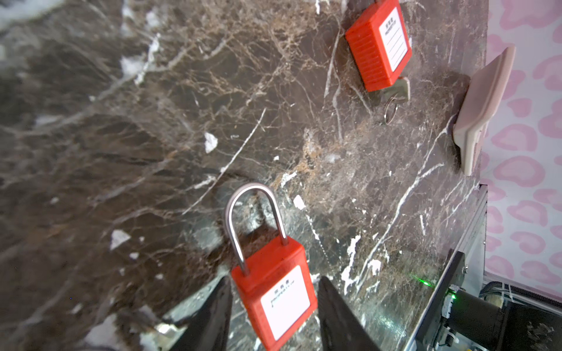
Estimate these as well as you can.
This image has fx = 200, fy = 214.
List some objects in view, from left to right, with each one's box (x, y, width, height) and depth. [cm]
- red padlock: [224, 183, 94, 167]; 10.2 cm
- red padlock: [345, 0, 67, 92]; 12.9 cm

